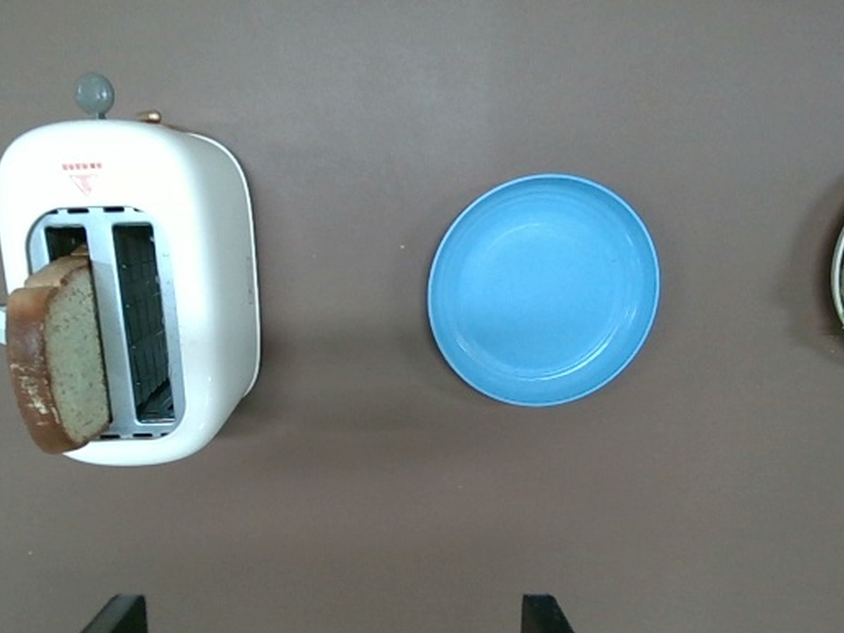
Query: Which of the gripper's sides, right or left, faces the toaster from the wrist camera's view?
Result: left
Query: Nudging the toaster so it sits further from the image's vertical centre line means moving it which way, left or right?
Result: left
